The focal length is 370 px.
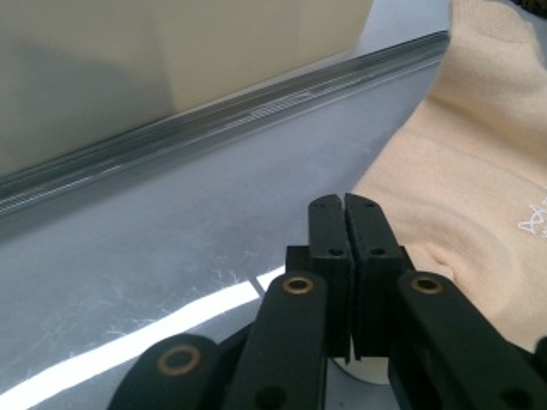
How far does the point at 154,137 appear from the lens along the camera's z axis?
0.15 meters

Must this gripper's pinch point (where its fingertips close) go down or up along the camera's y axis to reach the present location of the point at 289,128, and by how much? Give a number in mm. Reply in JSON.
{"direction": "up", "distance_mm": 40}

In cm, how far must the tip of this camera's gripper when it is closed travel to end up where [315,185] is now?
3.5

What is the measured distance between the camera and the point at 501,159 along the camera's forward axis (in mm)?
137

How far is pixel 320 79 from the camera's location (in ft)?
0.56

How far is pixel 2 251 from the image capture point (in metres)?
0.13

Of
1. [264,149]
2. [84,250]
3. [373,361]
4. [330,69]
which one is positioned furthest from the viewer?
[330,69]

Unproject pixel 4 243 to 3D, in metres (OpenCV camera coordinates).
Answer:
(-0.088, 0.013, 0.128)

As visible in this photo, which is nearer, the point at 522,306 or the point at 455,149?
the point at 522,306

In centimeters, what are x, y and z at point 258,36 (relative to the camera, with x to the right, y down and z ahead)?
(-0.5, -6.6, 14.5)

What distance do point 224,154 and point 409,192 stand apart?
0.237 ft

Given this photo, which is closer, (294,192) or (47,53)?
(47,53)

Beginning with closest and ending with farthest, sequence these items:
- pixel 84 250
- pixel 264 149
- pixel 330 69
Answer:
pixel 84 250, pixel 264 149, pixel 330 69

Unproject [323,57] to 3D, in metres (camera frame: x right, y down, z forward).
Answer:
(0.025, -0.071, 0.177)

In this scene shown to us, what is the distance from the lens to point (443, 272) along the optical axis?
10.7cm

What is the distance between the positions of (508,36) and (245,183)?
0.363ft

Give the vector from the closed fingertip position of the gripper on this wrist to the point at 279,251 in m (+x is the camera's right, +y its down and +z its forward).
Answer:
(-0.016, 0.009, 0.017)

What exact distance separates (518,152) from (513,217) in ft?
0.11

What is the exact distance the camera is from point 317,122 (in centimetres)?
16.0

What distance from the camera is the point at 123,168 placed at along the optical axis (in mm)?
144

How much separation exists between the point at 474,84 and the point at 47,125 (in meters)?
0.15

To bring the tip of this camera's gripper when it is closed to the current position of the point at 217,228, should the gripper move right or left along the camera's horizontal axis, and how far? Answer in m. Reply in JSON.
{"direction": "left", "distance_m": 0.038}

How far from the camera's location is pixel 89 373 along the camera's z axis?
0.356ft

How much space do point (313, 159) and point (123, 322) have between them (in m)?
0.09

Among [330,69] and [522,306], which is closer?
[522,306]

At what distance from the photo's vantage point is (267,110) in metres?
0.16

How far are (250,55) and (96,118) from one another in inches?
2.47
